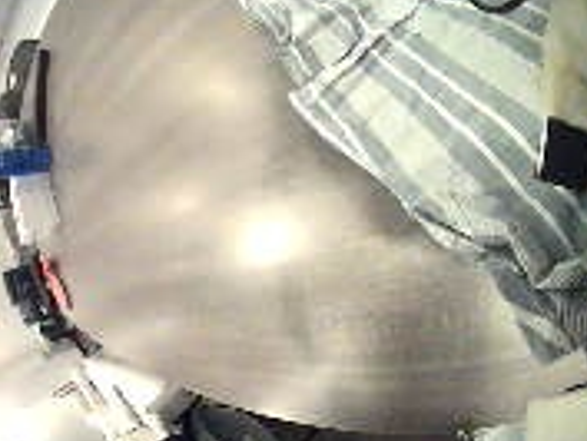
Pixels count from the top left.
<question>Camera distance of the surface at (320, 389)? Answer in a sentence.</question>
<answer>It's about 0.249 metres away.</answer>
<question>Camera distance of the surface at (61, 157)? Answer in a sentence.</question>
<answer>It's about 0.445 metres away.</answer>
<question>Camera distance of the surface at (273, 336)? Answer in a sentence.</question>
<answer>It's about 0.262 metres away.</answer>
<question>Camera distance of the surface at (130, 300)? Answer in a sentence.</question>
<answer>It's about 0.389 metres away.</answer>
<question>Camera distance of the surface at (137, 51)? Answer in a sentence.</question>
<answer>It's about 0.273 metres away.</answer>
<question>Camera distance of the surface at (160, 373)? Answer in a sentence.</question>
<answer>It's about 0.406 metres away.</answer>
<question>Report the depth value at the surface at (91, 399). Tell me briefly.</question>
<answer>Approximately 1.736 metres.</answer>
